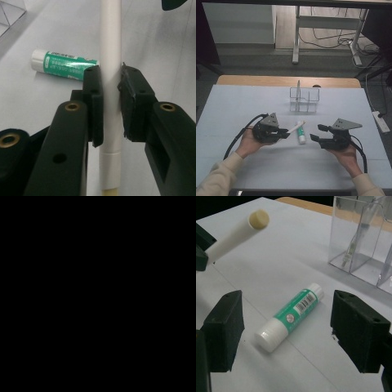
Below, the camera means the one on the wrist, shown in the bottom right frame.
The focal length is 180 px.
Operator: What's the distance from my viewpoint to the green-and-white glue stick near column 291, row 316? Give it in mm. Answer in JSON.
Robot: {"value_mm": 188}
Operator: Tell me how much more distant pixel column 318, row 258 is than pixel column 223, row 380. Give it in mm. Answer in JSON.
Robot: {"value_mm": 143}
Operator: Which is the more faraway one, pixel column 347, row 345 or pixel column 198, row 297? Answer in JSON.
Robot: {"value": "pixel column 198, row 297"}
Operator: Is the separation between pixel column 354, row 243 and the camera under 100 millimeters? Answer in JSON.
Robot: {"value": false}
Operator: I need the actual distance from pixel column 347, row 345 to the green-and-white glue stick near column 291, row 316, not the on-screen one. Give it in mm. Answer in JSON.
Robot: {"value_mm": 104}
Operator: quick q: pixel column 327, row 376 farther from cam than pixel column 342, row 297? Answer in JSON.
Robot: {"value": true}
